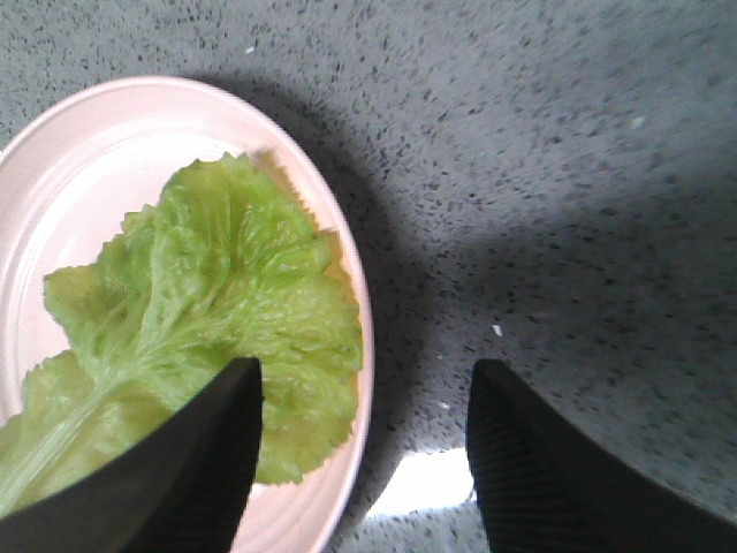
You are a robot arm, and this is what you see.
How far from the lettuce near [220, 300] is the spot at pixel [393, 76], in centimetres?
Around 9.2 cm, point to point.

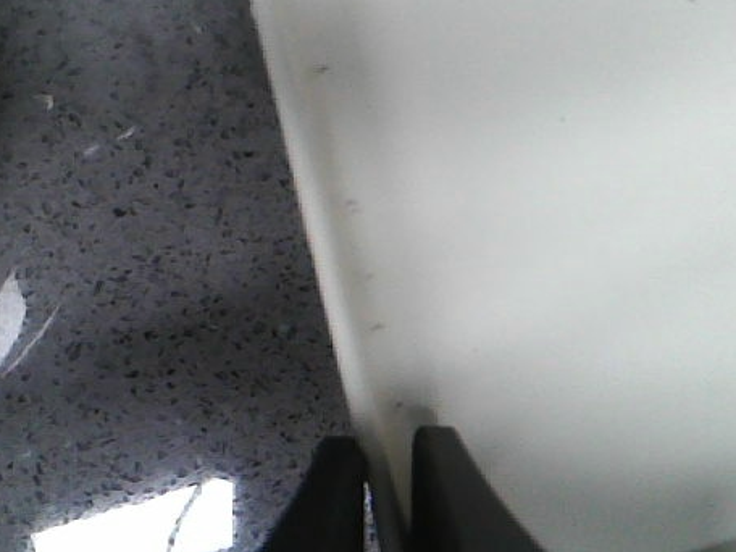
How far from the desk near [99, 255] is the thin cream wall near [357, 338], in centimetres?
Around 11.4 cm, point to point.

